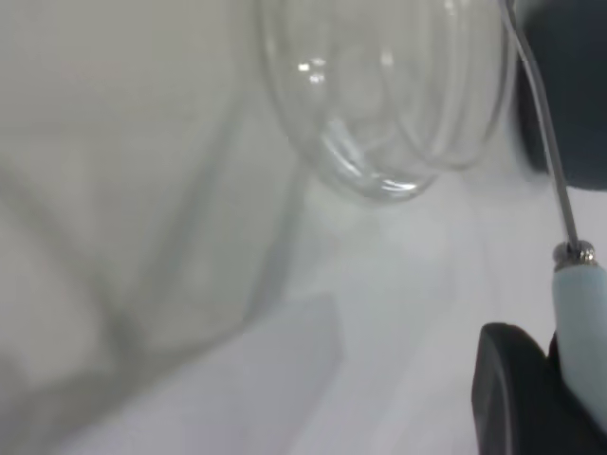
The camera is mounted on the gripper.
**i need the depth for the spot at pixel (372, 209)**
16.7 cm

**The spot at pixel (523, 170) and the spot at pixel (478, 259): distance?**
5.5 cm

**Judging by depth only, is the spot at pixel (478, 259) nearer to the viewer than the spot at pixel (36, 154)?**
no

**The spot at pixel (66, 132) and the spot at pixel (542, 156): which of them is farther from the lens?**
the spot at pixel (542, 156)

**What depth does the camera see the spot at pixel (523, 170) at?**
25.3 cm

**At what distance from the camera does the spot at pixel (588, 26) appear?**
22.4 cm

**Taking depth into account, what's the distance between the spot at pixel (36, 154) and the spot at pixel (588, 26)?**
21.0 cm

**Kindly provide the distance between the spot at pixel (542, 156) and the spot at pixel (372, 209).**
12.2 cm

